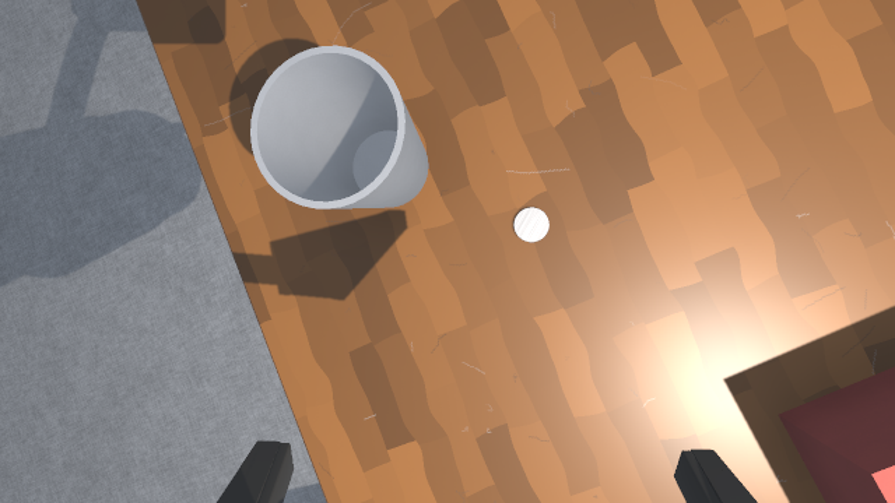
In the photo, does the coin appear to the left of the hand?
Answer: No
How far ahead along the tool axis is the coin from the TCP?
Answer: Roughly 7.3in
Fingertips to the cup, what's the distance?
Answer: Roughly 8.3in
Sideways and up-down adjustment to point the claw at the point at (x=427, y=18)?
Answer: 0.7in left, then 2.8in up
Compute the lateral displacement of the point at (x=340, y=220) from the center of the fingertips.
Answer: 2.7in left
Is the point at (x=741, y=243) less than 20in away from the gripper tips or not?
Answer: Yes
